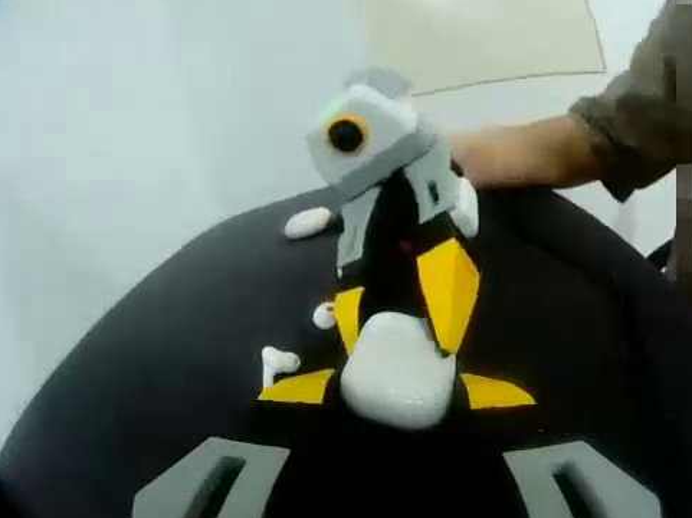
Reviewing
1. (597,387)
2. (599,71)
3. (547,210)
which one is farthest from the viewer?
(599,71)

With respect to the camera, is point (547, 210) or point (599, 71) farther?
point (599, 71)

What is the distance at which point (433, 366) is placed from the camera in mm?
106

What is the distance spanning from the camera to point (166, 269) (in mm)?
511

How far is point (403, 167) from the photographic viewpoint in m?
0.193

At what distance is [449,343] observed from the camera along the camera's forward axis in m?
0.110

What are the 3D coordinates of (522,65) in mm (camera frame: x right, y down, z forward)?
(372, -424, 484)

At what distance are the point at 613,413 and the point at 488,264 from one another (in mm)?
137

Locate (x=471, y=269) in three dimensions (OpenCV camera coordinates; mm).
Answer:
(56, 5, 128)

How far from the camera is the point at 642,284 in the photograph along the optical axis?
108 millimetres

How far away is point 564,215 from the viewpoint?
0.211m

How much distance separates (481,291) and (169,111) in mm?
805

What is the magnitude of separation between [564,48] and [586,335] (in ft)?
2.344

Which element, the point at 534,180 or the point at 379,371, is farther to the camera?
the point at 534,180

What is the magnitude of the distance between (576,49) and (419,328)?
762mm

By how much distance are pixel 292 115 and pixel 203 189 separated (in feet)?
1.068

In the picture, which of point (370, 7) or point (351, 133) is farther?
point (370, 7)

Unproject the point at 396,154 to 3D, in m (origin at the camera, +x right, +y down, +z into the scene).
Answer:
(0.031, -0.065, 0.182)

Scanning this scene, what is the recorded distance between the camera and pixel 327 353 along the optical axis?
16.7 cm

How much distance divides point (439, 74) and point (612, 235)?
53.9cm

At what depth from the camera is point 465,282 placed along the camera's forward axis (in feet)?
0.406

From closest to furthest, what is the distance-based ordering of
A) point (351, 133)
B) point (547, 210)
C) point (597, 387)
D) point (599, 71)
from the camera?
1. point (597, 387)
2. point (351, 133)
3. point (547, 210)
4. point (599, 71)

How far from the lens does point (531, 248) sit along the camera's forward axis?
7.41 inches
